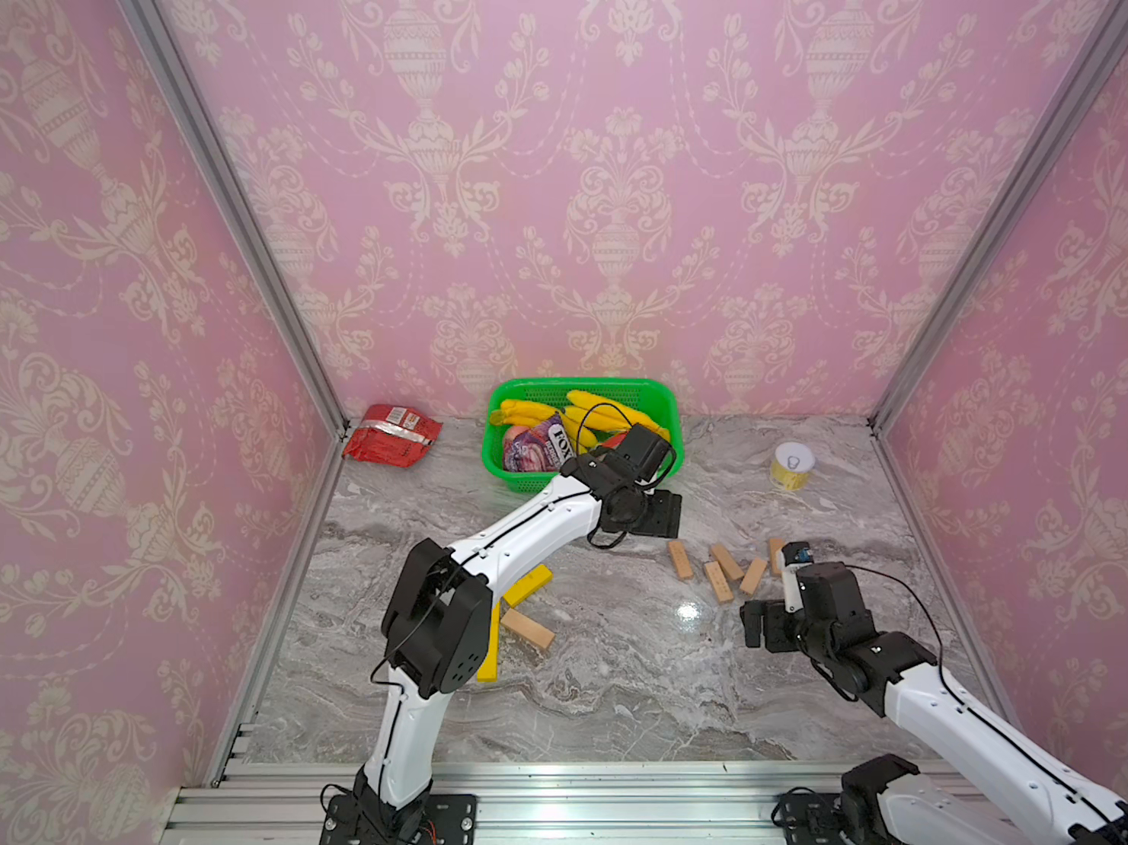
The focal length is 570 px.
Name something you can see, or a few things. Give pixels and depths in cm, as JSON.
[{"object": "wooden block right two", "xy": [730, 566], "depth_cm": 99.5}]
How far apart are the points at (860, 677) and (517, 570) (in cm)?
37.9
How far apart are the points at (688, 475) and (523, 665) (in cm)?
49.7
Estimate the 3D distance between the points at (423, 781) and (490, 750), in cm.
18.1
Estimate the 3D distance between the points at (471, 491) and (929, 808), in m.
0.842
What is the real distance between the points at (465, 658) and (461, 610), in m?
0.064
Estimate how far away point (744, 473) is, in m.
1.146
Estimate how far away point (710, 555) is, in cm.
101.7
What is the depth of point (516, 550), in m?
0.558
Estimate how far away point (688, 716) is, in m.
0.845
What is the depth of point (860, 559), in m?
1.018
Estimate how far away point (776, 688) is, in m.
0.872
